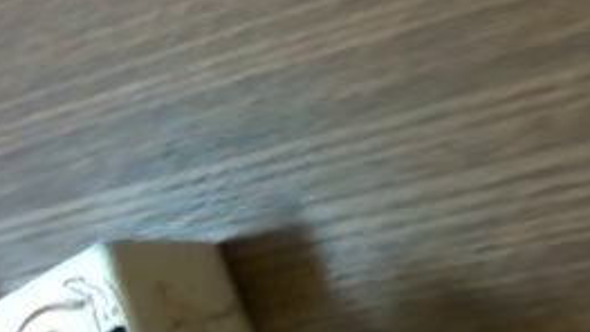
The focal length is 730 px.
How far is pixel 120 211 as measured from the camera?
0.500ft

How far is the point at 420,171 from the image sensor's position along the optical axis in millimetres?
125

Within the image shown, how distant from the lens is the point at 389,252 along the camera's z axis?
12.6cm

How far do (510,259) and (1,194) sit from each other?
0.107 metres

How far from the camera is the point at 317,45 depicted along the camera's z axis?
13.7 cm

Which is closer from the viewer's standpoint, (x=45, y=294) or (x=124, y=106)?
(x=45, y=294)

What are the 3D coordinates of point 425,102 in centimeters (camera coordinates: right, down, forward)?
(2.3, -1.1, 12.6)

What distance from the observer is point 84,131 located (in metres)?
0.159

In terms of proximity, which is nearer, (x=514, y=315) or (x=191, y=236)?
(x=514, y=315)

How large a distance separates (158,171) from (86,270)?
3.7 centimetres

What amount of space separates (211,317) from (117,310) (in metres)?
0.019

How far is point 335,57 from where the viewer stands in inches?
5.33

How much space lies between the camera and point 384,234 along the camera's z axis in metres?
0.127

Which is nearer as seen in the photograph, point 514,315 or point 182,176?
point 514,315

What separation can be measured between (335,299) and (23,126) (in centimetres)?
7.9

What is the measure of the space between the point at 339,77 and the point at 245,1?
0.087ft

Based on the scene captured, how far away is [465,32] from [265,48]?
0.129 ft

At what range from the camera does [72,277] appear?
116mm

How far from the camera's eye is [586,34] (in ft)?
0.376

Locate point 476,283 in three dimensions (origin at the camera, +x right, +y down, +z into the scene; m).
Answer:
(0.030, 0.020, 0.119)

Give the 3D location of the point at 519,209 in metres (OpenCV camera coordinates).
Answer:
(0.037, 0.007, 0.117)
